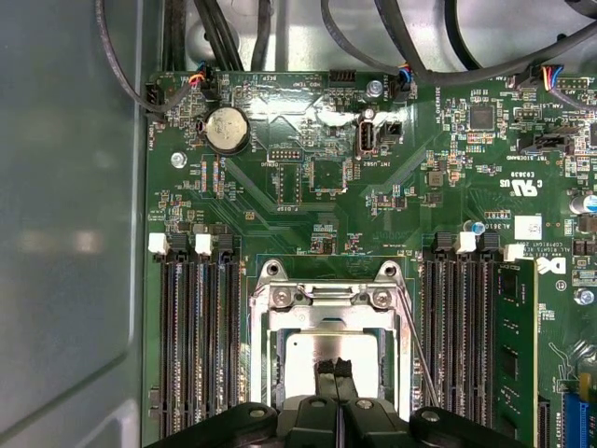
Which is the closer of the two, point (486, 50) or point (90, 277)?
point (90, 277)
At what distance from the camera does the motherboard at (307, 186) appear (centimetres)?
17.7
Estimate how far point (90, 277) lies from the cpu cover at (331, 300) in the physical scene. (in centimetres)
10.0
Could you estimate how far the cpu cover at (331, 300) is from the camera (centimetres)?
17.0
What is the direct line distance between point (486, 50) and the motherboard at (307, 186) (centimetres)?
11.9
